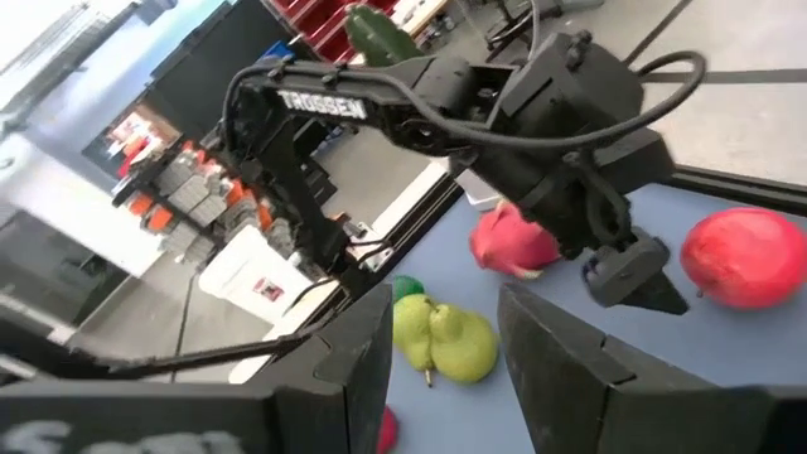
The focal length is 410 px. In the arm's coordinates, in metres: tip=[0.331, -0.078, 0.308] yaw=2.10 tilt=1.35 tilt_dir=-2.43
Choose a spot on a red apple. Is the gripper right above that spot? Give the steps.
Red apple: at (744, 250)
Where the gripper would land: below the image
Gap right in the image ≈ 0.118 m
Gap up in the image ≈ 0.166 m
Image right, in the arm's axes = (cos(yaw), sin(yaw)) = (cos(2.10), sin(2.10)) = (-0.505, 0.863)
Image up, in the arm's axes = (-sin(yaw), cos(yaw)) = (-0.863, -0.505)
Move = gap right · image right + gap up · image up = 0.118 · (-0.505, 0.863) + 0.166 · (-0.863, -0.505) = (-0.203, 0.018) m
New position = tip + move = (0.331, -0.078) + (-0.203, 0.018) = (0.128, -0.060) m
Distance to move = √((-0.203)² + 0.018²) = 0.204 m
Lined up (within 0.02 m)? 0.204 ≥ 0.02, so no
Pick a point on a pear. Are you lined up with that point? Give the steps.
Pear: at (463, 336)
Where the gripper would land: below the image
Gap right in the image ≈ -0.139 m
Gap up in the image ≈ 0.211 m
Image right, in the arm's axes = (cos(yaw), sin(yaw)) = (cos(2.10), sin(2.10)) = (-0.505, 0.863)
Image up, in the arm's axes = (-sin(yaw), cos(yaw)) = (-0.863, -0.505)
Move = gap right · image right + gap up · image up = -0.139 · (-0.505, 0.863) + 0.211 · (-0.863, -0.505) = (-0.112, -0.227) m
New position = tip + move = (0.331, -0.078) + (-0.112, -0.227) = (0.219, -0.305) m
Distance to move = √((-0.112)² + (-0.227)²) = 0.253 m
Lined up (within 0.02 m)? 0.253 ≥ 0.02, so no
